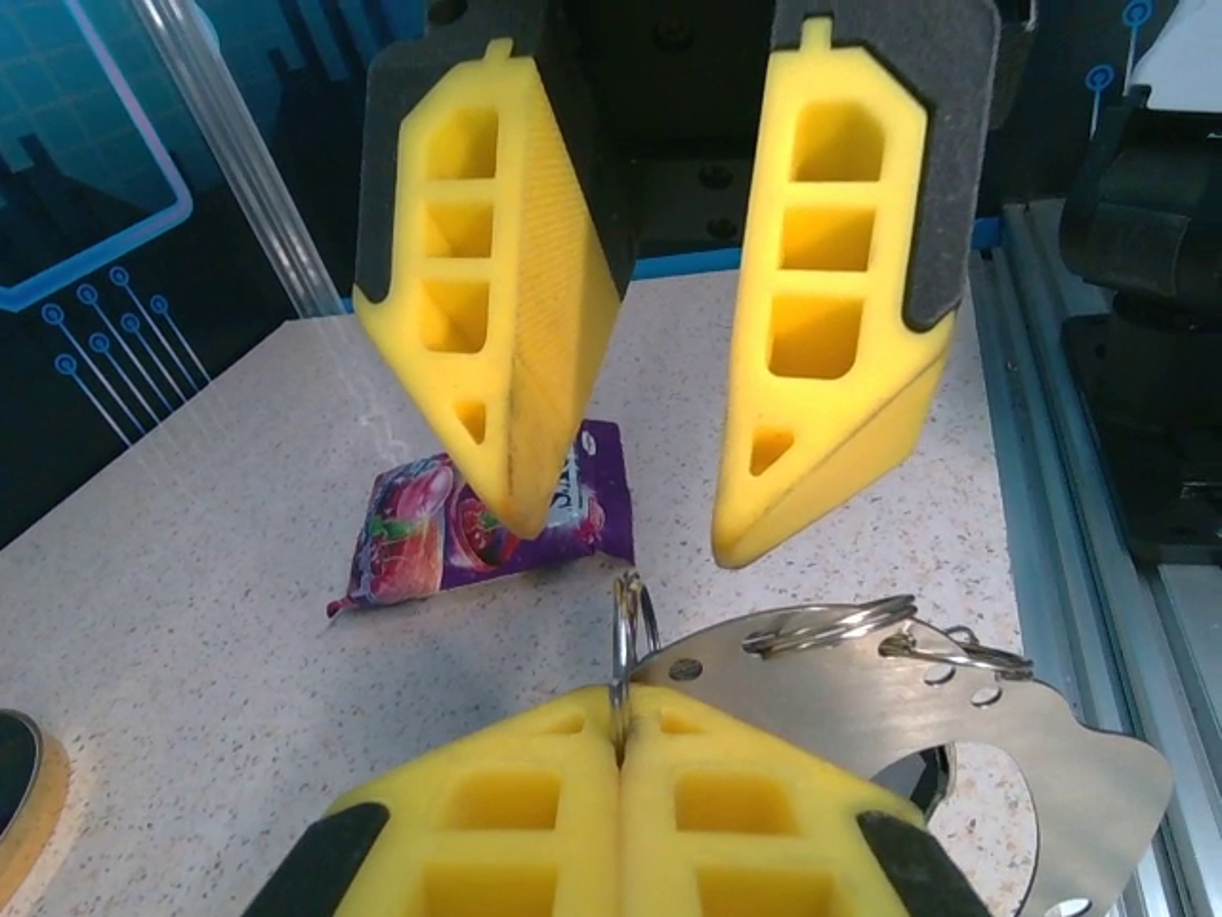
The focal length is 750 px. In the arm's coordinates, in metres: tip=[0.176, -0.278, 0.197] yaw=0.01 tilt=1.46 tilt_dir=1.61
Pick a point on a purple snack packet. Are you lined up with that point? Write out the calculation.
Purple snack packet: at (430, 539)
Spot straight below the gripper: below the picture
Offset right in the picture ~ -0.142 m
Offset up in the picture ~ 0.244 m
Picture right, in the arm's axes = (cos(yaw), sin(yaw)) = (cos(0.01), sin(0.01)) = (1.000, 0.010)
Picture up, in the arm's axes = (-sin(yaw), cos(yaw)) = (-0.010, 1.000)
Move = offset right * picture right + offset up * picture up = -0.142 * (1.000, 0.010) + 0.244 * (-0.010, 1.000) = (-0.144, 0.243) m
Goal = tip + move = (0.176, -0.278) + (-0.144, 0.243) = (0.032, -0.035) m
Distance to move = sqrt((-0.144)**2 + 0.243**2) = 0.282 m
Lined up (within 0.02 m)? 0.282 >= 0.02, so no
